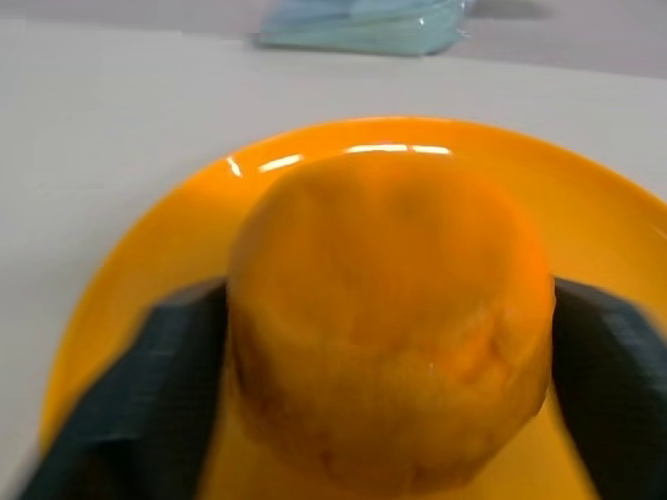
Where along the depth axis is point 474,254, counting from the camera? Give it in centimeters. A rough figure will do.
The depth is 8 cm.
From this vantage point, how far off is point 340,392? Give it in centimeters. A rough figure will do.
Point 340,392 sits about 7 cm away.
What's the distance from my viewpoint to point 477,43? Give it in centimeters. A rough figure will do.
Its depth is about 29 cm.
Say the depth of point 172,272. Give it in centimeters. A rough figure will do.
Approximately 15 cm.
